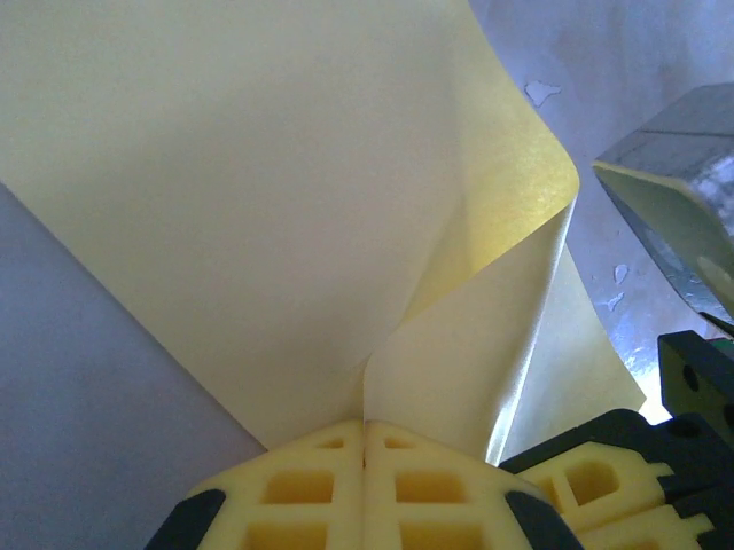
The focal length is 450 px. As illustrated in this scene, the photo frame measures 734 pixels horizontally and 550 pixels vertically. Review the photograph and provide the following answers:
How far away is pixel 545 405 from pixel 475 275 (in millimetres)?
53

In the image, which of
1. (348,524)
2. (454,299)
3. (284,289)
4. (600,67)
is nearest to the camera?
(348,524)

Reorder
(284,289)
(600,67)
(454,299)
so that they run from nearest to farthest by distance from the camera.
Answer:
(284,289)
(454,299)
(600,67)

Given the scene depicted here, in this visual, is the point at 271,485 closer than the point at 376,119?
Yes

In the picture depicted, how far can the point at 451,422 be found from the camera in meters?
0.11

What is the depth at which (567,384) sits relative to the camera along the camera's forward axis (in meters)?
0.14

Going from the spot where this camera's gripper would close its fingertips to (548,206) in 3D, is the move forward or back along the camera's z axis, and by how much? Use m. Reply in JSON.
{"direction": "forward", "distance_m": 0.033}

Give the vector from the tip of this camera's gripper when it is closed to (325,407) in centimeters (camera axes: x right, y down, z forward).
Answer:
(-0.8, -0.9, -0.4)

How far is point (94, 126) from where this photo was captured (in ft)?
0.21

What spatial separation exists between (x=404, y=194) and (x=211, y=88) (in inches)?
1.73

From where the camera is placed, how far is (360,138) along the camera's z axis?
0.09m

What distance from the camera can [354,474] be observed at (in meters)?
0.07

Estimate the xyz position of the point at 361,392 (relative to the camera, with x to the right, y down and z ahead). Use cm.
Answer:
(0.0, 2.4, 9.5)

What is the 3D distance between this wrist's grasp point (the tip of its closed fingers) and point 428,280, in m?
0.04

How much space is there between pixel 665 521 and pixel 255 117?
10.3cm

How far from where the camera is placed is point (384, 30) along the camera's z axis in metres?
0.09

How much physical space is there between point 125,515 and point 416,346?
6.2cm

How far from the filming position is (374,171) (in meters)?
0.09

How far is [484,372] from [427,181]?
0.05 meters

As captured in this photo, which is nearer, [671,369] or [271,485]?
[271,485]

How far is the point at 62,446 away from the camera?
6.5 centimetres

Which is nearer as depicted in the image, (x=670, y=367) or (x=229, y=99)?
(x=229, y=99)

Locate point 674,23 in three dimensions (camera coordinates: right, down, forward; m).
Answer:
(0.117, -0.095, 0.166)

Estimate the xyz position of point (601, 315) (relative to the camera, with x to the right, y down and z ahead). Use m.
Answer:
(0.081, 0.012, 0.151)

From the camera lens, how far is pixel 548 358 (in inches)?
5.22

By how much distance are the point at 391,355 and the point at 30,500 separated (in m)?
0.07

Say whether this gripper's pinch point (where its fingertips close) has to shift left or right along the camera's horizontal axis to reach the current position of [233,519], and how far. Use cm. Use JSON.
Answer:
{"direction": "left", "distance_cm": 1.7}
